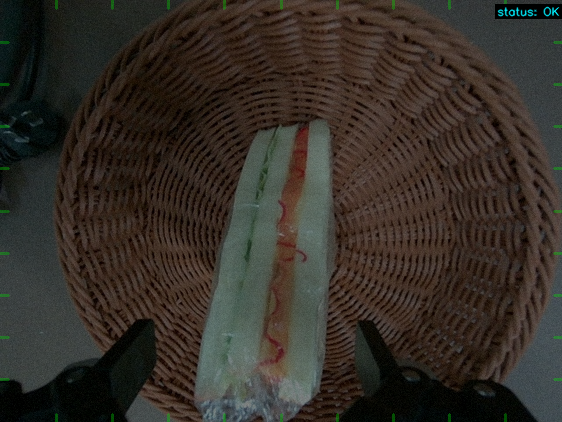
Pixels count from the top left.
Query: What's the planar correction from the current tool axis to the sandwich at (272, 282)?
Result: Right 0.7 cm, then up 2.4 cm.
